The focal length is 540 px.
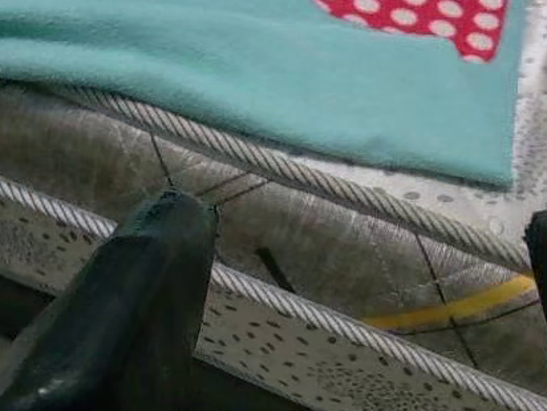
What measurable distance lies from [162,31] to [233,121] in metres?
0.07

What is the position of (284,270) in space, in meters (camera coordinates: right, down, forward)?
(0.006, 0.034, 0.280)

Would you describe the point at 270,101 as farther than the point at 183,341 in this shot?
Yes

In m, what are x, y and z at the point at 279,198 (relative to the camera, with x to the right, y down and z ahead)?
(0.003, -0.003, 0.264)

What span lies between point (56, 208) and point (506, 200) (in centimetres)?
24.3

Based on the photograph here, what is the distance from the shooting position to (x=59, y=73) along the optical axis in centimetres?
27.6

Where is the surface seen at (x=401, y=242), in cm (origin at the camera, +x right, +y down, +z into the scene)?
(6.1, 1.8, 25.2)

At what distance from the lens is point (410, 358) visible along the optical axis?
27.6cm

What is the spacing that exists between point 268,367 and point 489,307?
0.16m

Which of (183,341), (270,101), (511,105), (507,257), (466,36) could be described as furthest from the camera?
(466,36)

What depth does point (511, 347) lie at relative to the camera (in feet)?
0.83

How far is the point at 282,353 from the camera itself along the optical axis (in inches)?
13.05

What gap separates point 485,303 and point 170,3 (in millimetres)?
251

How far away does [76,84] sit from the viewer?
0.913ft

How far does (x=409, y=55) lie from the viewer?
328 millimetres

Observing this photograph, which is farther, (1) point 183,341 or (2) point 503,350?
(2) point 503,350

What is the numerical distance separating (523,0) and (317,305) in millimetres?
293

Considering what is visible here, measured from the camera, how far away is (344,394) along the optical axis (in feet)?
1.11

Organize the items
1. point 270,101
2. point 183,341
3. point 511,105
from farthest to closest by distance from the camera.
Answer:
point 511,105 > point 270,101 > point 183,341

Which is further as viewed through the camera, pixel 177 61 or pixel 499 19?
pixel 499 19

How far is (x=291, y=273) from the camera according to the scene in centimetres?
27.9

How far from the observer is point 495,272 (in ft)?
0.80

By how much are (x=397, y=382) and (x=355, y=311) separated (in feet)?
0.18
